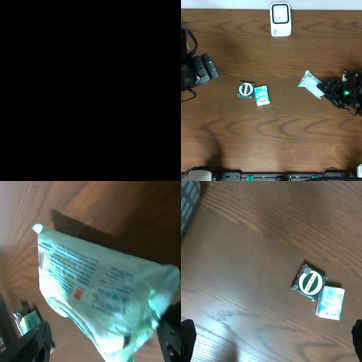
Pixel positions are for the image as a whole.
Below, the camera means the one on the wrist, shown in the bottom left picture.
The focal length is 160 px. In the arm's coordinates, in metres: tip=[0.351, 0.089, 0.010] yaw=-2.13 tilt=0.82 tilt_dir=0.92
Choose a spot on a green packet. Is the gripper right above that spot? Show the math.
Green packet: pixel (102, 296)
Where the gripper would land: (100, 330)
Offset right in the picture: about 0.002 m
Offset up in the picture: about 0.024 m
Picture right, in the arm's axes = (cos(yaw), sin(yaw)) = (cos(-2.13), sin(-2.13)) = (-0.531, -0.848)
Picture up, in the arm's axes = (-sin(yaw), cos(yaw)) = (0.848, -0.531)
Move = offset right * picture right + offset up * picture up = 0.002 * (-0.531, -0.848) + 0.024 * (0.848, -0.531) = (0.019, -0.014) m
Target = tip + move = (0.351, 0.089) + (0.019, -0.014) = (0.370, 0.075) m
Length of the move = sqrt(0.019^2 + (-0.014)^2) = 0.024 m
Lined up (within 0.02 m)? 0.024 >= 0.02, so no
